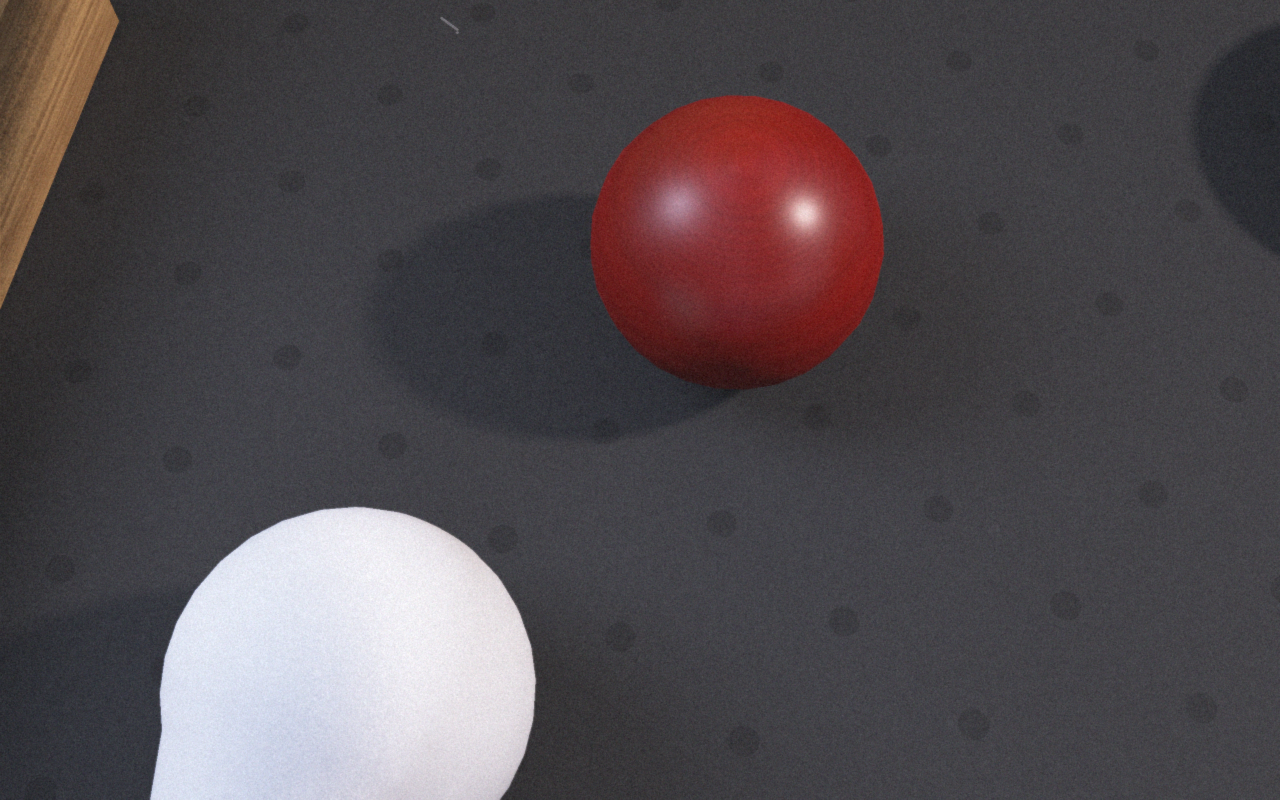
Which sits further from the lens, pixel 594,24 or the ball located at 737,242? pixel 594,24
Which sits further from the lens, pixel 277,766 or pixel 741,295? pixel 741,295
Which sits further from the lens, pixel 521,694 or pixel 3,73? pixel 3,73
Does pixel 1176,727 fall at a range of less than 0.1 meters from the camera? Yes or no? No.
